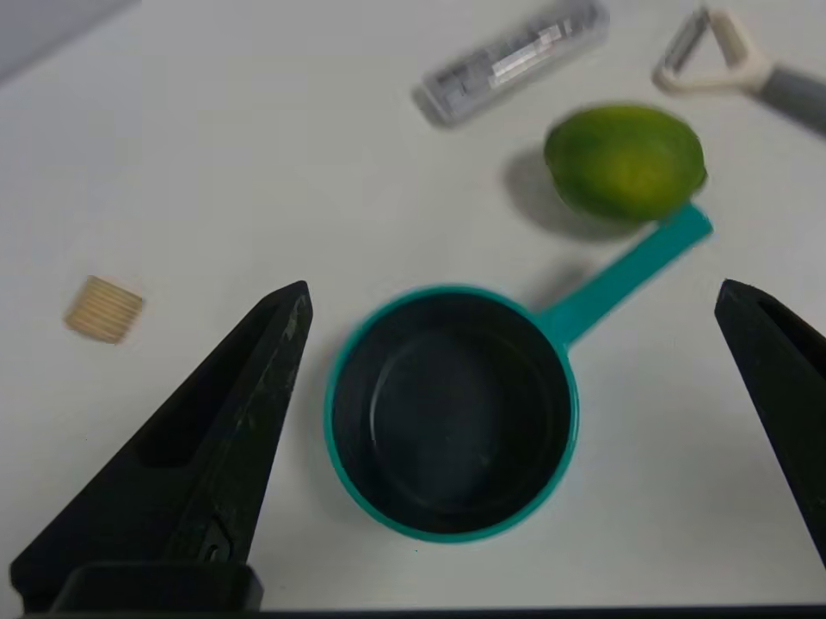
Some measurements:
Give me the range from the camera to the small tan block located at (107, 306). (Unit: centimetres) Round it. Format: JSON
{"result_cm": 32}
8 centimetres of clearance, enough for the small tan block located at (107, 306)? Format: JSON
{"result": true}
